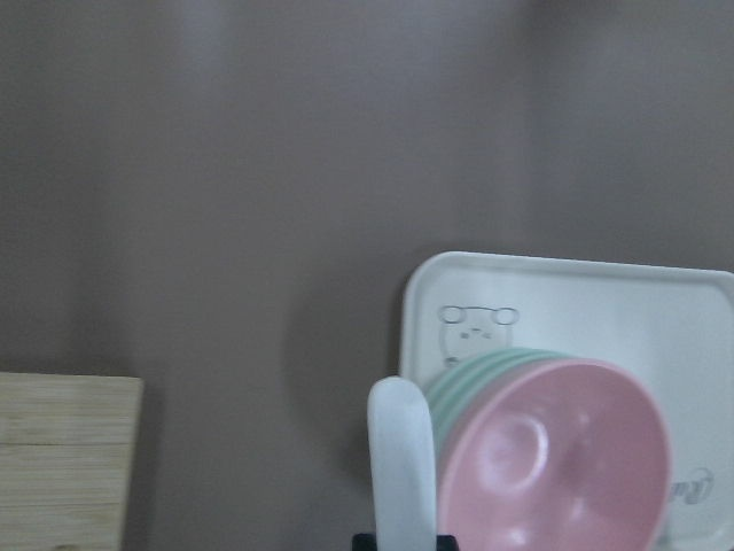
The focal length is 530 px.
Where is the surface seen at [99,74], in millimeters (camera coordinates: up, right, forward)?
(118, -154, 306)

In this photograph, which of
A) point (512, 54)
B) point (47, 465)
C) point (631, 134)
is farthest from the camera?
point (631, 134)

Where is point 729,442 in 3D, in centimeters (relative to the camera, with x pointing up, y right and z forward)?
(-13.2, 29.2, 42.8)

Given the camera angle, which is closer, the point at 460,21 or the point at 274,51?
the point at 274,51

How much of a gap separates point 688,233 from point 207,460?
0.401 m

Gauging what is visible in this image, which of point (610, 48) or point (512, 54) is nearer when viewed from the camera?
point (512, 54)

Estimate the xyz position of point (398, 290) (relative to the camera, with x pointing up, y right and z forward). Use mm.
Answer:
(-8, 20, 351)

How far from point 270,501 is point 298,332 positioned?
10.1 cm

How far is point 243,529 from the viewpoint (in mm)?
310

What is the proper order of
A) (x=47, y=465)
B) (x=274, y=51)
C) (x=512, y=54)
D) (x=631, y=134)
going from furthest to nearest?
1. (x=631, y=134)
2. (x=512, y=54)
3. (x=274, y=51)
4. (x=47, y=465)

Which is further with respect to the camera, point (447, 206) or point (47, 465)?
point (447, 206)

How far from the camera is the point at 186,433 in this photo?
12.00 inches

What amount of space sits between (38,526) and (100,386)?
7.5 centimetres

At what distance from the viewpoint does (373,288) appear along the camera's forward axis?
346 millimetres

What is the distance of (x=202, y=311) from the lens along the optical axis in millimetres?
313

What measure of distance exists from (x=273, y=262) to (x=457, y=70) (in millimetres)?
190

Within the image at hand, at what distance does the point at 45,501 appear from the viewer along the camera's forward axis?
27.1 cm

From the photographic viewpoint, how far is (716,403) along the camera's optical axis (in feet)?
1.396

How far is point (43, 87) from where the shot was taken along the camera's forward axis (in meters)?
0.296

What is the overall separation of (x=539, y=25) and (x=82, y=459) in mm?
418

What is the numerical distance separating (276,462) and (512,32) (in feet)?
1.121

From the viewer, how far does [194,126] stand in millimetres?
320

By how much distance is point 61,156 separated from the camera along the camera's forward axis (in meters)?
0.296
